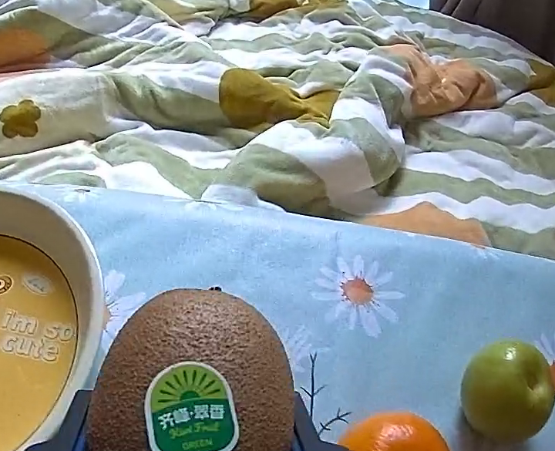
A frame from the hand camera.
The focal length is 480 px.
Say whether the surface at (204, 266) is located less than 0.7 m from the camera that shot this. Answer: Yes
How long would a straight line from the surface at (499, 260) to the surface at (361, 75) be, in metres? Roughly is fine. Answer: 0.47
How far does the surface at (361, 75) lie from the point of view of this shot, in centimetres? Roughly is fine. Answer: 70
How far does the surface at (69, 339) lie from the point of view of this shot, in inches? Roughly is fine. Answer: 9
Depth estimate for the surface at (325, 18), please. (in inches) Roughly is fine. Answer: 37
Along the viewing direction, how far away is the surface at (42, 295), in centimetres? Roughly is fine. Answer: 24
